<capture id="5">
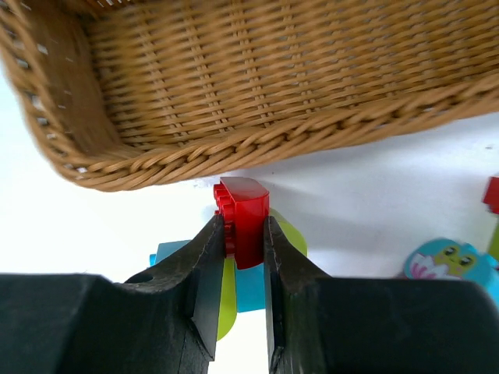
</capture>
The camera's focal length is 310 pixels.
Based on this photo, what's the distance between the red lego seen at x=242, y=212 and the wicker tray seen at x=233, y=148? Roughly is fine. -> 4 cm
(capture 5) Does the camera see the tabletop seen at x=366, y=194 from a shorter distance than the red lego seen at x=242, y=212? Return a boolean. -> false
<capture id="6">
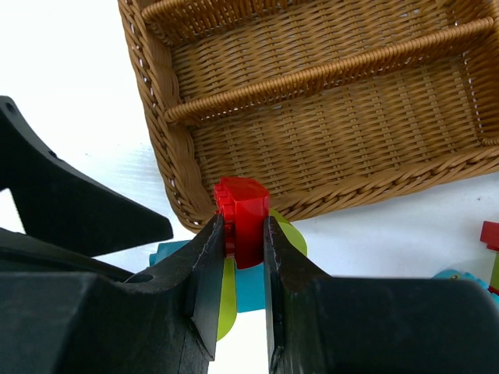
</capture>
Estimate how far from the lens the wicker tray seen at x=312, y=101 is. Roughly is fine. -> 28 cm
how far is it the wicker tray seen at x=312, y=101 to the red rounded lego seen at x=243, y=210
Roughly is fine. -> 18 cm
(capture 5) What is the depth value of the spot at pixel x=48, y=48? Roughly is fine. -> 15 cm
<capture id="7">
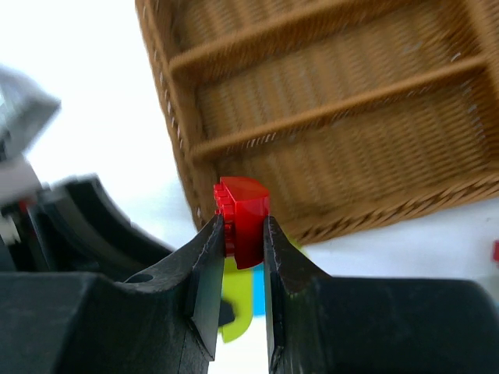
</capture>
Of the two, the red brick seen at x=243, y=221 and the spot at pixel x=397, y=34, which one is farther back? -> the spot at pixel x=397, y=34
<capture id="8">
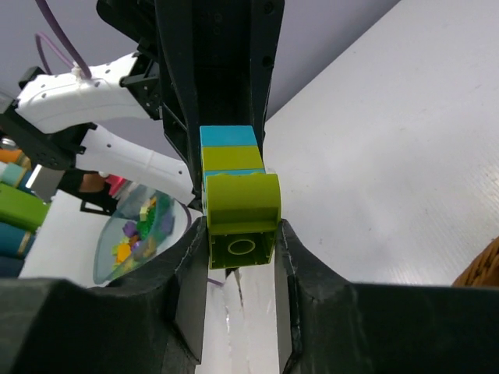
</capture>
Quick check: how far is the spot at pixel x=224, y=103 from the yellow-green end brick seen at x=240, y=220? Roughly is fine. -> 13 cm
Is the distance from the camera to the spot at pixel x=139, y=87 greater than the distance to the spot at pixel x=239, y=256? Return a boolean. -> true
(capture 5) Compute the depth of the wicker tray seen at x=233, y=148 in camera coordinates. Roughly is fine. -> 15 cm
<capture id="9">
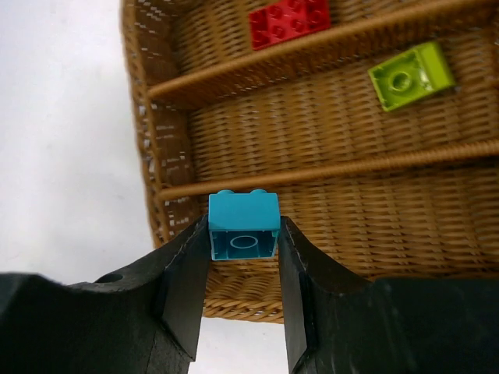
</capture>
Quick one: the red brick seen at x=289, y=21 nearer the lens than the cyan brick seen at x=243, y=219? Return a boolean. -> false
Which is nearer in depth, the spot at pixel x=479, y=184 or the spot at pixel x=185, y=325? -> the spot at pixel x=185, y=325
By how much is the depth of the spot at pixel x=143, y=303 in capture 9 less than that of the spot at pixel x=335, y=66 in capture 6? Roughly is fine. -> 17 cm
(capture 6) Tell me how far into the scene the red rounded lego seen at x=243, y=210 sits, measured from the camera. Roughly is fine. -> 14 cm
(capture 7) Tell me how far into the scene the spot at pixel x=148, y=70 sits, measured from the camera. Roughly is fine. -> 36 cm
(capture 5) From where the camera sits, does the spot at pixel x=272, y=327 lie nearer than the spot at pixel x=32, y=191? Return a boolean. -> true
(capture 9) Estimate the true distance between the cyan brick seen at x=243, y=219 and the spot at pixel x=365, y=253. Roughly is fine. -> 15 cm
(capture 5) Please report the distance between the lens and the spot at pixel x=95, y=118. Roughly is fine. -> 18 cm
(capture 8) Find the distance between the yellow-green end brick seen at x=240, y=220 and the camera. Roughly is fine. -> 13 cm
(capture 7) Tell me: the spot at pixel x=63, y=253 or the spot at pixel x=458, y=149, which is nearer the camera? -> the spot at pixel x=63, y=253
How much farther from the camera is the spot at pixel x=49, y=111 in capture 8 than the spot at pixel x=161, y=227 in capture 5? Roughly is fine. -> 17 cm
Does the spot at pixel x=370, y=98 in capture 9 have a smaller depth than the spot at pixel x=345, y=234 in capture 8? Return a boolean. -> true
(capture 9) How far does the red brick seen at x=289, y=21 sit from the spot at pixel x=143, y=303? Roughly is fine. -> 24 cm
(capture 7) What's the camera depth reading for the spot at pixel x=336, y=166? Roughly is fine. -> 31 cm
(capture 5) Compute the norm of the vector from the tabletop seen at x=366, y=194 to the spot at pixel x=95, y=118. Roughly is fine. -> 18 cm
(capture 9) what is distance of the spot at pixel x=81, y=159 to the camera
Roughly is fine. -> 39 cm
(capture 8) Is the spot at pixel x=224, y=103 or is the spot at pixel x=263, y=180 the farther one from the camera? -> the spot at pixel x=224, y=103
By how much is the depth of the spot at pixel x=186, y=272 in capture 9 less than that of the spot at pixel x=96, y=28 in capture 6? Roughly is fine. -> 22 cm
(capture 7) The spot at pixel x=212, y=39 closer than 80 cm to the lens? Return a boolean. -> true
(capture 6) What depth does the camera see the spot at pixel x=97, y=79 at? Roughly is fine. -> 32 cm
